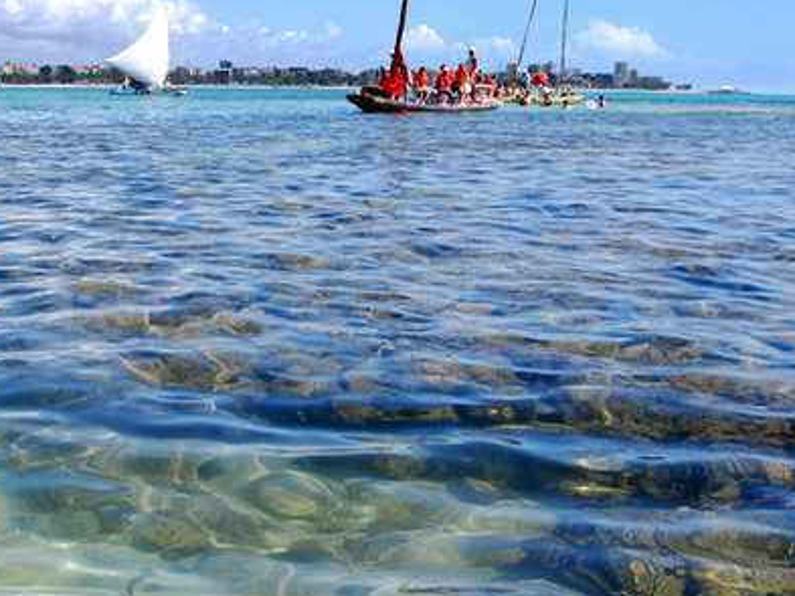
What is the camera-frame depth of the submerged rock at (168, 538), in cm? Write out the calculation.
Opposite edges: (133, 535), (210, 535)
Actual span across the view ≈ 28.8 cm
Span in pixels = 210 - 133 = 77 px
Focal length ≈ 1030 px
Depth = focal length × actual span / span in pixels = 1030 × 28.8 / 77 = 385.2 cm
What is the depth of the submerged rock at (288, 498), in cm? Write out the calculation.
Opposite edges: (249, 493), (338, 502)
Actual span across the view ≈ 36.1 cm
Span in pixels = √((338 - 249)² + (502 - 493)²) = 89 px
Depth = focal length × actual span / span in pixels = 1030 × 36.1 / 89 = 417.8 cm
